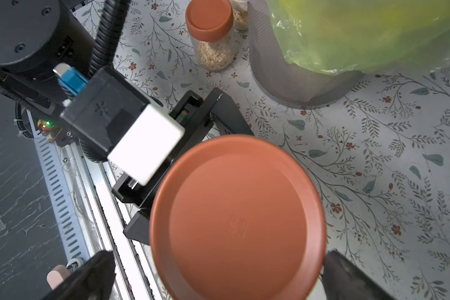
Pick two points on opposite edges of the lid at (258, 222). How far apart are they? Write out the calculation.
Actual size ≈ 8.1 cm
Edges: (158, 274), (317, 192)
Apparent size = √((317 − 158)² + (274 − 192)²) = 179 px
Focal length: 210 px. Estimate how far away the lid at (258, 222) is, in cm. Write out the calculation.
Distance from the camera = focal length × actual size / apparent size = 210 × 8.1 / 179 = 9.5 cm
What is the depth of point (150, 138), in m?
0.095
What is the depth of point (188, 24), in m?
0.364
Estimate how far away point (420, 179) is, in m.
0.354
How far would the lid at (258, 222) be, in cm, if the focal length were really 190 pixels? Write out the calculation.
Distance from the camera = focal length × actual size / apparent size = 190 × 8.1 / 179 = 8.6 cm
